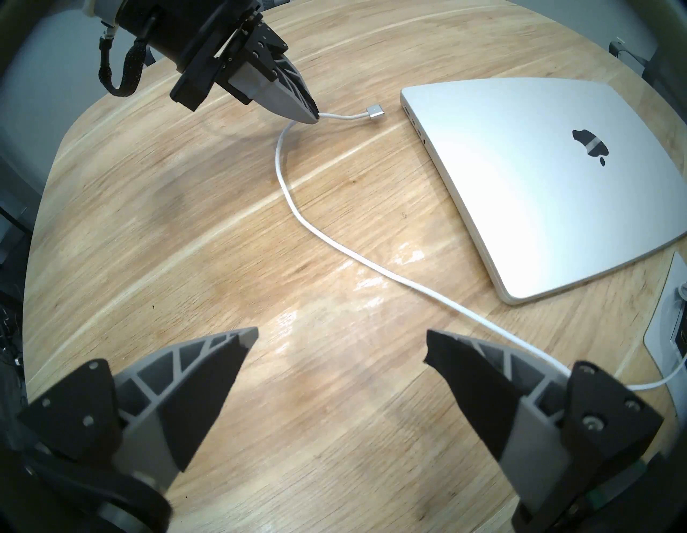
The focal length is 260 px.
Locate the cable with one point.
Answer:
(333, 243)

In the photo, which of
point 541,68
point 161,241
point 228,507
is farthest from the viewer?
point 541,68

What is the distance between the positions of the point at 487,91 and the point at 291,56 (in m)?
0.264

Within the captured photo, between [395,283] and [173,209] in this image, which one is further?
[173,209]

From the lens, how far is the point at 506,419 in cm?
6.4

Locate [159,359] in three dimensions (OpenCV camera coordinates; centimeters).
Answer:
(-5.3, 2.9, 7.0)

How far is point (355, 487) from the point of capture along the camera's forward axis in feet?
0.409

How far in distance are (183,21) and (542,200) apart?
281 millimetres

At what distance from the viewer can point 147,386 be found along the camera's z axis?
60 mm

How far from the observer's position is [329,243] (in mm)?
191

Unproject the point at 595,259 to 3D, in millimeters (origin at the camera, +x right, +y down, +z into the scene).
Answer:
(170, -1, 146)

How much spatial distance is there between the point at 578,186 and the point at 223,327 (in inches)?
11.12

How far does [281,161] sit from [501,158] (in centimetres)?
18.6

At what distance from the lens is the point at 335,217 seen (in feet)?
0.660

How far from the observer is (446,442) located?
0.130 meters

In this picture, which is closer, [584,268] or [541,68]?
[584,268]

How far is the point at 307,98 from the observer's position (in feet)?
0.720

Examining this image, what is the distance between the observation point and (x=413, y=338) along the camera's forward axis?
15.7 centimetres
